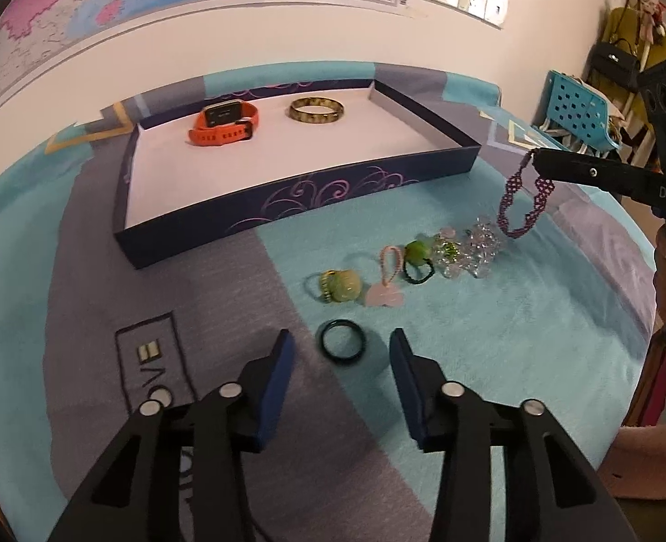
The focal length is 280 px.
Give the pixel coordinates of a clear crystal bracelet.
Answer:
[472, 251]

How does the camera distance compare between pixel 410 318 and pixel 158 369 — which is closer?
pixel 158 369

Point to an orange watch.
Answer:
(224, 123)

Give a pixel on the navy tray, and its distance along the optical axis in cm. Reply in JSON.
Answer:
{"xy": [294, 191], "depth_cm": 16.3}

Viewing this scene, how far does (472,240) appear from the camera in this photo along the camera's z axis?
17.7 centimetres

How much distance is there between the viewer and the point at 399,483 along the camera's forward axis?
91 millimetres

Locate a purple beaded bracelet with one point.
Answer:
[522, 200]

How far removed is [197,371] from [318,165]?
17.3 centimetres

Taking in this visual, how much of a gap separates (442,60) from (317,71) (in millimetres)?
266

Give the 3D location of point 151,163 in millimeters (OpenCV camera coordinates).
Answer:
(-168, -98, 206)

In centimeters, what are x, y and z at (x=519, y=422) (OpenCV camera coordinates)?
(5.3, 4.4, 5.9)

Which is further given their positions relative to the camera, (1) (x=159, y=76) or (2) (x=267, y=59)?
(2) (x=267, y=59)

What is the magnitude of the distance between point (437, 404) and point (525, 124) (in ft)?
1.903

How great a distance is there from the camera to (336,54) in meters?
0.323

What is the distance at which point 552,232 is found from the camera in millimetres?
200

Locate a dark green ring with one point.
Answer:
(343, 348)

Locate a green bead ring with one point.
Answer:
[342, 285]

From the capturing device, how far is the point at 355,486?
9.1 centimetres

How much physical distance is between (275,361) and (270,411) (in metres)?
0.020

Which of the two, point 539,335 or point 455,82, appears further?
point 455,82

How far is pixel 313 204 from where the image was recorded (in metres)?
0.181

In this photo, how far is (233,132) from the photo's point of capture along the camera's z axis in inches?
8.65

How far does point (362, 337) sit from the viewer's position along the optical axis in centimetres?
13.3
